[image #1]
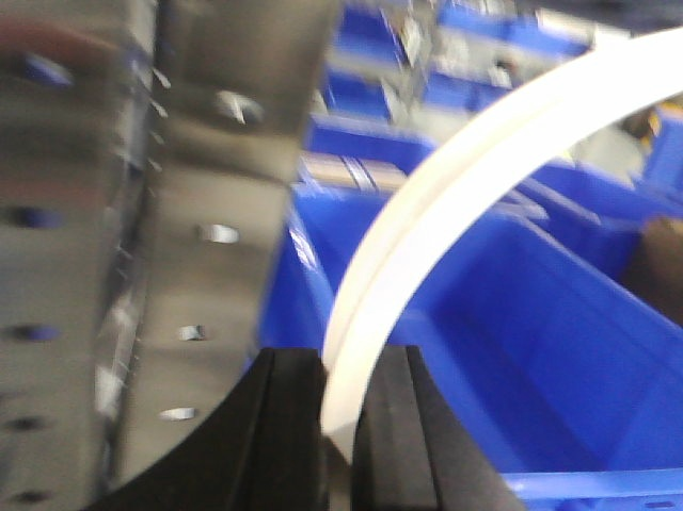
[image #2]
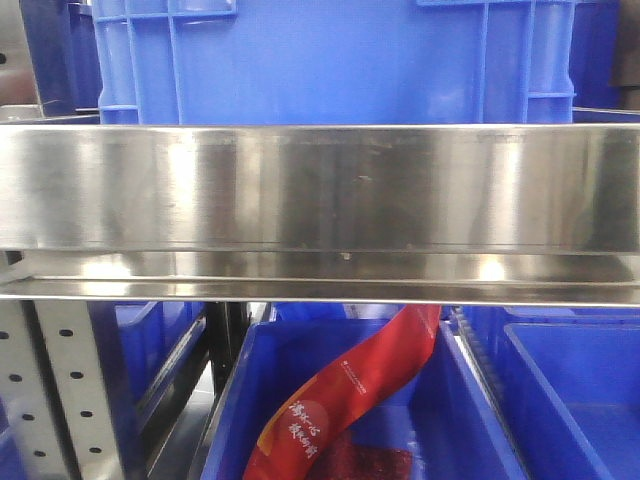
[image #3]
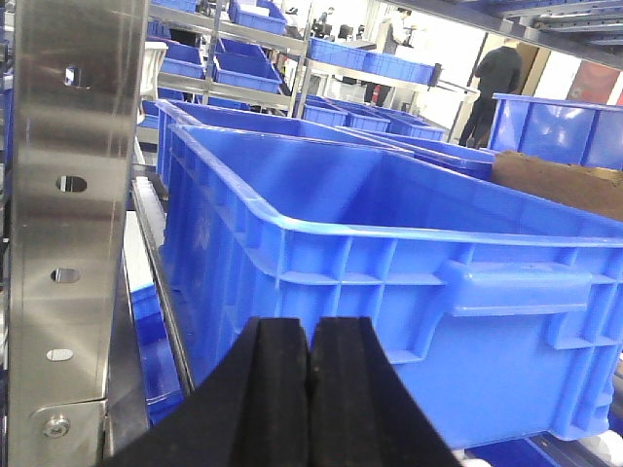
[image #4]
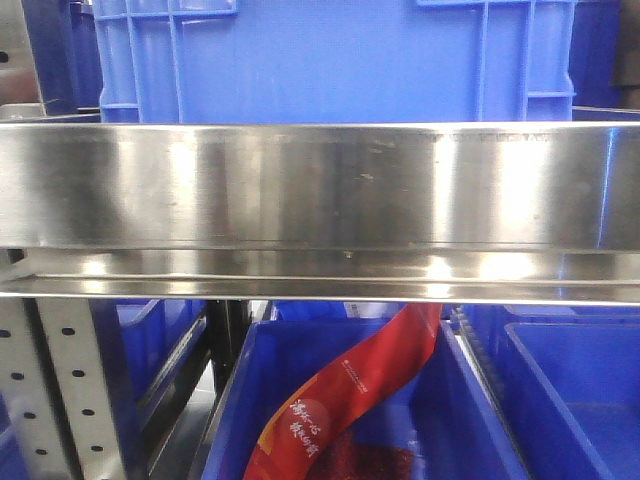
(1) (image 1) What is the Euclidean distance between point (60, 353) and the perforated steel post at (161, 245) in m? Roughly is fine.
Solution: 0.06 m
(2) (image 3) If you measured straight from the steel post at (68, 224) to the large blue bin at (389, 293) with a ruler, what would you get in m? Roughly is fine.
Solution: Just about 0.17 m.
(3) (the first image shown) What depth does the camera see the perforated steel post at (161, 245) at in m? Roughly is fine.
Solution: The camera is 0.21 m from the perforated steel post at (161, 245).
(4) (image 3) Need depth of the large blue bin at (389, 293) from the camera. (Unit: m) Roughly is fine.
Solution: Depth: 0.27 m.
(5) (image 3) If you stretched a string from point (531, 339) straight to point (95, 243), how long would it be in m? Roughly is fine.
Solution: roughly 0.29 m
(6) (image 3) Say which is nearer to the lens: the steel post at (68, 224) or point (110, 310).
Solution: The steel post at (68, 224), I think.
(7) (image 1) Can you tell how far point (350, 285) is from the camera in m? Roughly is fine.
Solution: Around 0.10 m.
